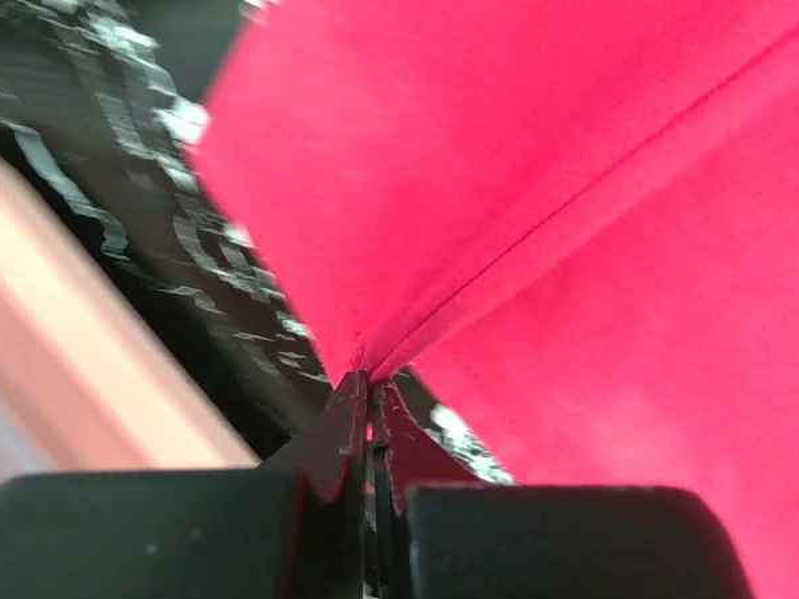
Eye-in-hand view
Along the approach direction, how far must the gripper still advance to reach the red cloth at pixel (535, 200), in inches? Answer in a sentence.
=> The along-axis distance from the fingertips to the red cloth at pixel (535, 200) works out to 1.4 inches.
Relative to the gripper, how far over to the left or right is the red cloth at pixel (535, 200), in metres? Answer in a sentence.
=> The horizontal offset in the image from the tool tip to the red cloth at pixel (535, 200) is 0.045 metres right.
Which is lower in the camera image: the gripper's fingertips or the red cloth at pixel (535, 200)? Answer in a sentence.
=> The gripper's fingertips are lower in the camera image.
